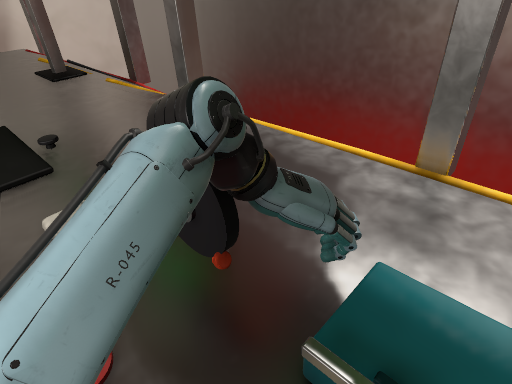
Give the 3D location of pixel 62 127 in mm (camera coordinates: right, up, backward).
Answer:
(-666, 222, -1125)

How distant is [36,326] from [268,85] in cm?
250.2

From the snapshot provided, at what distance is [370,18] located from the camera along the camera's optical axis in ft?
5.858

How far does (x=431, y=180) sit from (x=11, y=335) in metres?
0.787

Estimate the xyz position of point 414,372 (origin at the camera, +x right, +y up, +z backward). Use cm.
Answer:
(15.3, -17.4, -31.5)

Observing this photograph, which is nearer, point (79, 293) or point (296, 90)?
point (79, 293)

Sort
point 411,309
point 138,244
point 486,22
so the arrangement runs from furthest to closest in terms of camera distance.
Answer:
1. point 486,22
2. point 411,309
3. point 138,244

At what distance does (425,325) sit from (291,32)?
7.128ft

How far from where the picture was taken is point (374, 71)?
1.896 m

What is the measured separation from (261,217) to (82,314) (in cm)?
48.2

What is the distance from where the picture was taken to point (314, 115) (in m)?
2.328

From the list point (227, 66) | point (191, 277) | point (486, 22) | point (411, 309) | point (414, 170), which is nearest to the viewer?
point (411, 309)

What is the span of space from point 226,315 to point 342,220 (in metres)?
0.217

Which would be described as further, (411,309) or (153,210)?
(411,309)

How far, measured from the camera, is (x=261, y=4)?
2.232m

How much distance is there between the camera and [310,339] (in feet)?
1.009

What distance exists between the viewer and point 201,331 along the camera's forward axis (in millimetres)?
456

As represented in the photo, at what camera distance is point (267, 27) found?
2280 millimetres

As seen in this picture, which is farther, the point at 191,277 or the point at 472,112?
the point at 472,112

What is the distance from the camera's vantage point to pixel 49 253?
0.206 m

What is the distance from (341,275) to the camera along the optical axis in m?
0.527

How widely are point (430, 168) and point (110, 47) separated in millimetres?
3756

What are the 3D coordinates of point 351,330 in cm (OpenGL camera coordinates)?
(10.4, -15.0, -35.5)
